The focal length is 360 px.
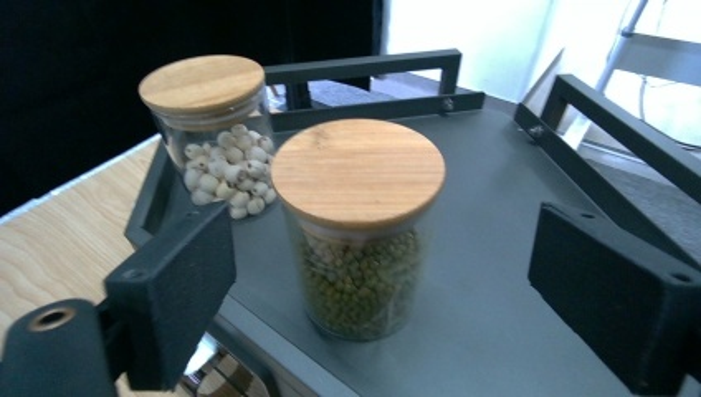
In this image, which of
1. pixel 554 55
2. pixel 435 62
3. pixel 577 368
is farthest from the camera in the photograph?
pixel 554 55

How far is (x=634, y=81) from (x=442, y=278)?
196.5cm

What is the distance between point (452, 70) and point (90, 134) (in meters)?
1.195

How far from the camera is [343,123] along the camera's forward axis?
162 mm

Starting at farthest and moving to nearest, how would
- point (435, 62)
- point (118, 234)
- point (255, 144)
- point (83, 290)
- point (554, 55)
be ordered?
point (554, 55)
point (118, 234)
point (83, 290)
point (435, 62)
point (255, 144)

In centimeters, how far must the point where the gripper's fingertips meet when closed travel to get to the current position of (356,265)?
3.2

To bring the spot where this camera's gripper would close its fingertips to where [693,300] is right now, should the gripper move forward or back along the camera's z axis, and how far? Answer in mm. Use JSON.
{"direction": "back", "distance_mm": 54}

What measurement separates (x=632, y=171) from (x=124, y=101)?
1.884 meters

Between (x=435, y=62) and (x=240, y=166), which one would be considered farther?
(x=435, y=62)

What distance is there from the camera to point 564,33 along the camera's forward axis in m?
1.891

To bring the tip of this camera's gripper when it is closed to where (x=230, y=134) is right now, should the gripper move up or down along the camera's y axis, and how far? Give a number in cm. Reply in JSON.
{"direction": "up", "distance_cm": 4.1}

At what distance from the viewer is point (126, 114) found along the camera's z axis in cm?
115.8

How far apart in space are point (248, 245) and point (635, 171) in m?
1.712

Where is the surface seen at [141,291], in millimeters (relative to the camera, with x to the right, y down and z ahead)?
(-35, 16, 60)

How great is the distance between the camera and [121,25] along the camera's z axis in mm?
1047

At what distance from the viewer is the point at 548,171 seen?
268 mm

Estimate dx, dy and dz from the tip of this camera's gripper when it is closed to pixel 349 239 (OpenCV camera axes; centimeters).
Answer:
(-0.9, 0.8, 1.3)

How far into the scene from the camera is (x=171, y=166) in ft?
0.869

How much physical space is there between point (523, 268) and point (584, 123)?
5.575 ft

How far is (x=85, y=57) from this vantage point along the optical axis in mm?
1011

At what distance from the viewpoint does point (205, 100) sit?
182 mm

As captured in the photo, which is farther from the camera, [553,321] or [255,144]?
[255,144]

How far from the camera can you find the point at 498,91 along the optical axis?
64.84 inches

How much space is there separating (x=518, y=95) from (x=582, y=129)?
0.311 metres

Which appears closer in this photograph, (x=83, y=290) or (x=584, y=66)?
(x=83, y=290)

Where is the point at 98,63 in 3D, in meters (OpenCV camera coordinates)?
(-0.733, -0.392, 1.040)

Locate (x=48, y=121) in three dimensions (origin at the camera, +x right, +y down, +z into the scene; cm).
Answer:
(-84.7, -21.5, 100.4)
